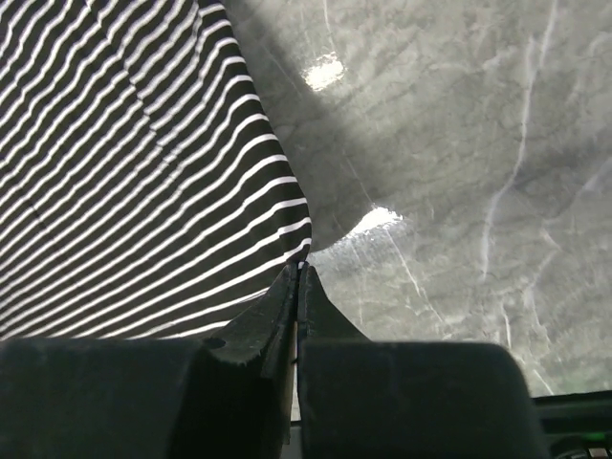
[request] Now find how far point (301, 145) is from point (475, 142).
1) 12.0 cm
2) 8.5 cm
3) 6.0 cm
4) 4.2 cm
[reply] 2
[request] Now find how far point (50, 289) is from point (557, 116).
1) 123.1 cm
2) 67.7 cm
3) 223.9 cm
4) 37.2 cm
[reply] 4
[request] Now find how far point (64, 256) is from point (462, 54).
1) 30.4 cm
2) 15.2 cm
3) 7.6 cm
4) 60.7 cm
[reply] 1
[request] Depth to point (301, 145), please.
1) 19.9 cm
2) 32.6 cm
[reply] 1
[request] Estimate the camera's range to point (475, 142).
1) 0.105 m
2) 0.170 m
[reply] 2
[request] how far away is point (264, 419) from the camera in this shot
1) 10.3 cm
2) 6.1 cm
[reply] 2
